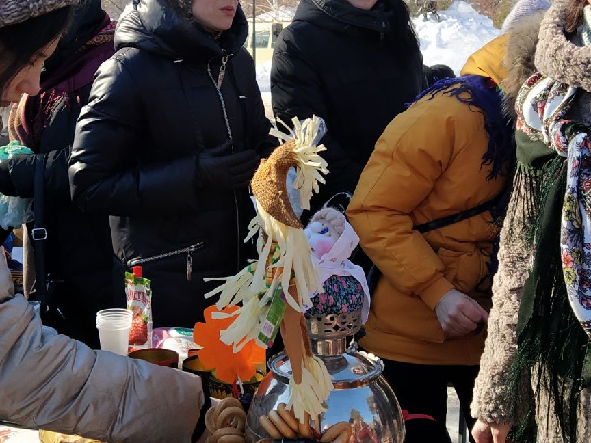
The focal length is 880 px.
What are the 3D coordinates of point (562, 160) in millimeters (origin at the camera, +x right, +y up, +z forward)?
(554, 126, 1826)

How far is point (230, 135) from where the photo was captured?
127 inches

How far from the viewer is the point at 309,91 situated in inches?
146

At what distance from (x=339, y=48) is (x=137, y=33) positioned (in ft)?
3.16

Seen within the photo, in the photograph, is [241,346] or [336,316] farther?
[241,346]

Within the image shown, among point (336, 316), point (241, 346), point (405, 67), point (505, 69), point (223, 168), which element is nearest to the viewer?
point (336, 316)

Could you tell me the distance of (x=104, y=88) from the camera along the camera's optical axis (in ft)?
10.1

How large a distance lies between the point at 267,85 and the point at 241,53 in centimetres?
1657

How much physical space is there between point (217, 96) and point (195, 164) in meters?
0.31

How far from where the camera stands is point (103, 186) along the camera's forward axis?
303 centimetres

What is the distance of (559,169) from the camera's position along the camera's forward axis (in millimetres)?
1824

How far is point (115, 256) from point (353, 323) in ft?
6.49

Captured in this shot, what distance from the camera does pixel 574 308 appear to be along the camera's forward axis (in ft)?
5.47

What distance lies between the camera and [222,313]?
1720 millimetres

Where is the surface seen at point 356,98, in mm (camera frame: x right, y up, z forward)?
(254, 520, 3684)

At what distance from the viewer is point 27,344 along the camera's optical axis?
147 centimetres

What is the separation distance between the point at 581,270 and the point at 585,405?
29 cm

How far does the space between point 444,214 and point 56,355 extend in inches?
55.2

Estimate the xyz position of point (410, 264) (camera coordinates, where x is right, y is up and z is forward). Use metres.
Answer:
(0.33, -0.12, 2.56)

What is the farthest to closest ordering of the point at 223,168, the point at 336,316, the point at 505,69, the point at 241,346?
the point at 223,168
the point at 505,69
the point at 241,346
the point at 336,316

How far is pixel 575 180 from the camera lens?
169 centimetres

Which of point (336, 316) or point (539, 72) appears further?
point (539, 72)
